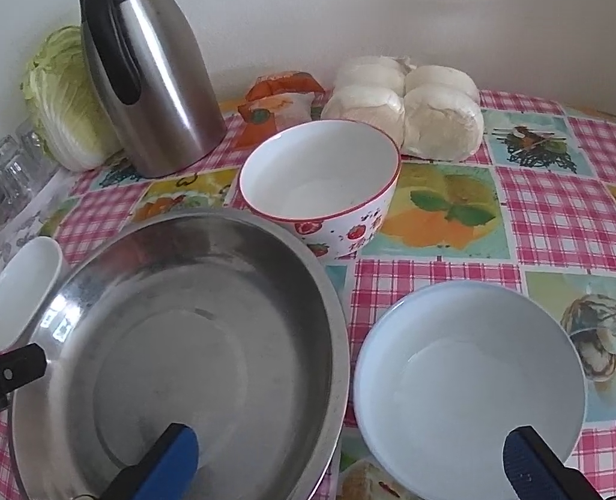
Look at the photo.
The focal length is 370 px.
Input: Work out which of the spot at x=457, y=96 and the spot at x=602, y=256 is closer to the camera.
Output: spot at x=602, y=256
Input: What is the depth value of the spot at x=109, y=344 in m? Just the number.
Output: 0.231
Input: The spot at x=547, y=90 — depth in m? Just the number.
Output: 0.424
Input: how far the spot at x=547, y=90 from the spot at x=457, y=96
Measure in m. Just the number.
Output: 0.278
